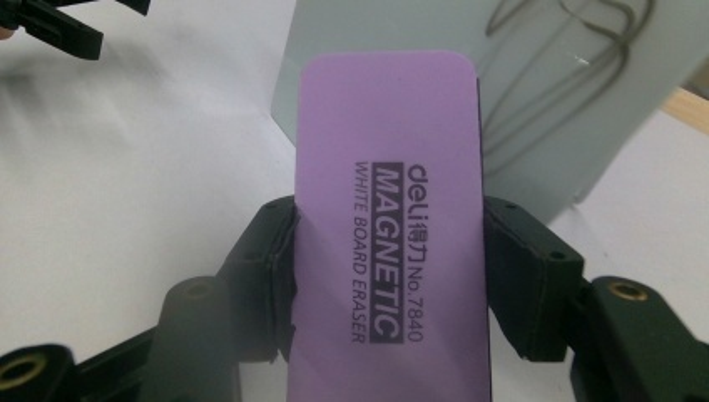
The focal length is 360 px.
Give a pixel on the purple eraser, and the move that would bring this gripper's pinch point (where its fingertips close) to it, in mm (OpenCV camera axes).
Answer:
[388, 243], offset (-1, 3, -29)

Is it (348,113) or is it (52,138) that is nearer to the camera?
(348,113)

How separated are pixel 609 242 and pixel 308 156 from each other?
228 mm

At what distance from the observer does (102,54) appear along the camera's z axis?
13.62 inches

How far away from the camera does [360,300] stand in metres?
0.082

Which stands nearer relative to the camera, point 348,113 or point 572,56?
point 348,113

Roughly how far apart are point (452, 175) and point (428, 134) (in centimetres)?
1.1

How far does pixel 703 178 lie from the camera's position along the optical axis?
0.270 meters

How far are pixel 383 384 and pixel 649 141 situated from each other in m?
0.331

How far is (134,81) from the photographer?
1.056 ft

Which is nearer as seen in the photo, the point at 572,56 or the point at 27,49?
the point at 572,56

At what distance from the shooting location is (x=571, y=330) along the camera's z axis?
0.067 metres

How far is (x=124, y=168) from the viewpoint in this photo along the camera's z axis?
25.5 centimetres

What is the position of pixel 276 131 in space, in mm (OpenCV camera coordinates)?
(-61, -54, 286)

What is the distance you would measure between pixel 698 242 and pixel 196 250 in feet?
1.038

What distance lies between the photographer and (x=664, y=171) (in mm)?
273

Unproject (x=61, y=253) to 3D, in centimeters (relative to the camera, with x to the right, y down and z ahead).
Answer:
(-17.1, 3.1, 21.1)

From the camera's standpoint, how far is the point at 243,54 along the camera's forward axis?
355 mm
